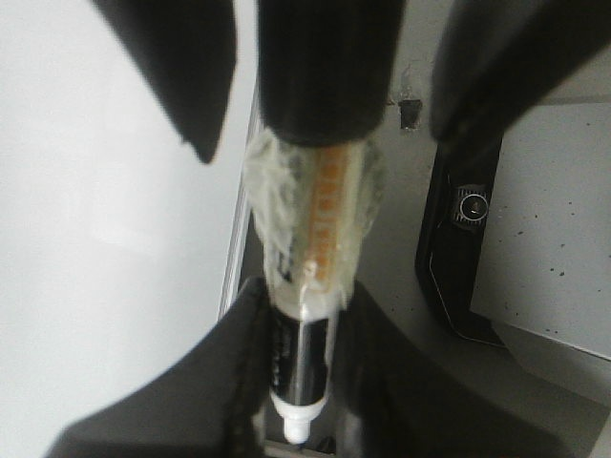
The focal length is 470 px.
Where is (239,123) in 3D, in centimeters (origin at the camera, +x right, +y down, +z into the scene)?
(-5.8, -7.3, 40.4)

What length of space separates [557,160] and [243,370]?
2.339 ft

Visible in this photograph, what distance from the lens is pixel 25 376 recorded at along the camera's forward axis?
0.961 ft

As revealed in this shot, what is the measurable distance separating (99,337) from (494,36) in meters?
0.336

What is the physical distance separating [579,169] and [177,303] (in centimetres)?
54.5

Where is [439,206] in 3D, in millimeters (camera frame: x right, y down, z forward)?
(279, -3, 982)

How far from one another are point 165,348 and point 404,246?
780 millimetres

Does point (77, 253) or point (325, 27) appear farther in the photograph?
point (77, 253)

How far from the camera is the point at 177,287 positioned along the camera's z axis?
378 millimetres

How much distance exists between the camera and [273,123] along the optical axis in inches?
3.05

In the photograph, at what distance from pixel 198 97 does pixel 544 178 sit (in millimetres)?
729

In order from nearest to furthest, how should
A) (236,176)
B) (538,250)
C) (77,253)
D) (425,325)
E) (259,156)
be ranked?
(259,156), (77,253), (236,176), (538,250), (425,325)

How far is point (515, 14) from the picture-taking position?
0.189 ft

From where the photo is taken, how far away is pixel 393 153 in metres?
1.079

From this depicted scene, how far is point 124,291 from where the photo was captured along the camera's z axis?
33.9 centimetres

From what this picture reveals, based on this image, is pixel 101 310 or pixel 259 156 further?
pixel 101 310

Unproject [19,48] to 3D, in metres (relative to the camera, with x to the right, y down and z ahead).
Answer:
(-0.160, -0.089, 0.263)

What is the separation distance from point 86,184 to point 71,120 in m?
0.041

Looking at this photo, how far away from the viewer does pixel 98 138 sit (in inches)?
12.08

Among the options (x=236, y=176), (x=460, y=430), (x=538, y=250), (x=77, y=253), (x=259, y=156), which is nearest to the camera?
(x=460, y=430)

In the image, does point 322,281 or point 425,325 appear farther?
point 425,325

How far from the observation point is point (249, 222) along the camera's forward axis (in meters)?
0.432

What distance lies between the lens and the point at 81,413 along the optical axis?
32.7 centimetres
